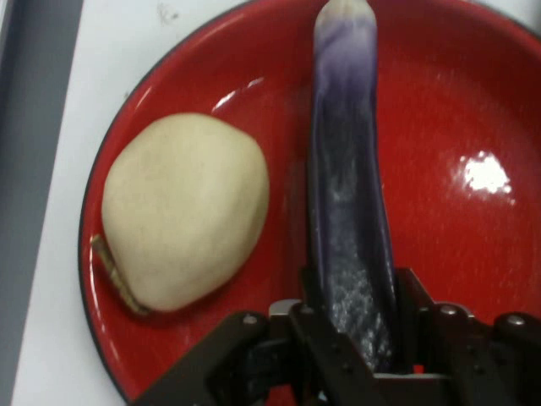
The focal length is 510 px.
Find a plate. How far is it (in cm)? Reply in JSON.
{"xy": [459, 117], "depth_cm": 25.6}
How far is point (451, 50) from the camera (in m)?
0.25
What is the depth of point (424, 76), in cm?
26.3
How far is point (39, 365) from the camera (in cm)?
27.0
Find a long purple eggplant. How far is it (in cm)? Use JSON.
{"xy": [352, 255], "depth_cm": 17.6}
